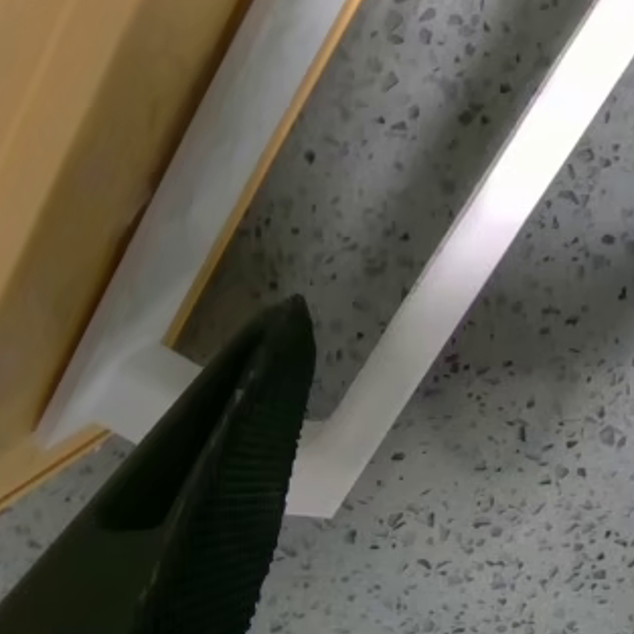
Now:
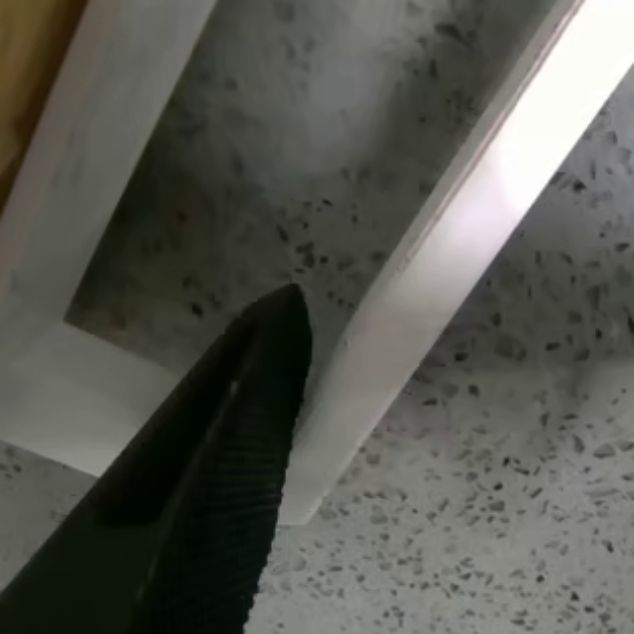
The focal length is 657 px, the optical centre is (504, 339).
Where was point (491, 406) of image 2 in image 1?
[595, 485]
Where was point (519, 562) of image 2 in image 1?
[617, 626]
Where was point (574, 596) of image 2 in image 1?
out of view
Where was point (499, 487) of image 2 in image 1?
[600, 556]
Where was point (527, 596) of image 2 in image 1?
out of view
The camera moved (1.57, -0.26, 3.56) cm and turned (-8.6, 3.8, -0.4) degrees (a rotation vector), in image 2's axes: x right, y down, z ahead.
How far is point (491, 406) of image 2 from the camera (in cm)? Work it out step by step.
Match in image 1: (595, 485)
Lens distortion: small
Corrected for the turn = (595, 485) rotated by (8.6, -3.8, 0.4) degrees = (549, 384)
Disparity in x = 549 - 491 = 58 px
Pixels from centre = 549 - 504 = 45 px
Depth = (focal length * move right - pixels from centre * move ahead) / disparity = (657 * 1.57 - 45 * 3.56) / 58 = (1031.49 - 160.2) / 58 = 871.29 / 58 = 15.0 cm
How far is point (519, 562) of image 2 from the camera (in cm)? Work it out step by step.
Match in image 1: (617, 626)
Lens distortion: small
Corrected for the turn = (617, 626) rotated by (8.6, -3.8, 0.4) degrees = (566, 514)
Disparity in y = 514 - 562 = -48 px
Pixels from centre = 514 - 339 = 175 px
Depth = (focal length * move down - pixels from centre * move ahead) / disparity = (657 * (-0.26) - 175 * 3.56) / (-48) = (-170.82 - 623) / (-48) = -793.82 / (-48) = 16.5 cm
